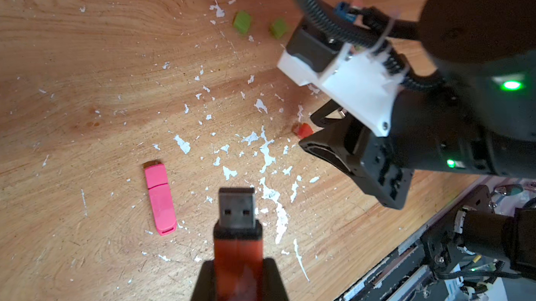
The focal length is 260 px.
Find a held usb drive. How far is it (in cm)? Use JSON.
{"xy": [237, 250], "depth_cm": 8.1}
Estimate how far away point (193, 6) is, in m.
0.269
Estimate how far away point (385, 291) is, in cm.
35.1
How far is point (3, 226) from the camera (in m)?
0.192
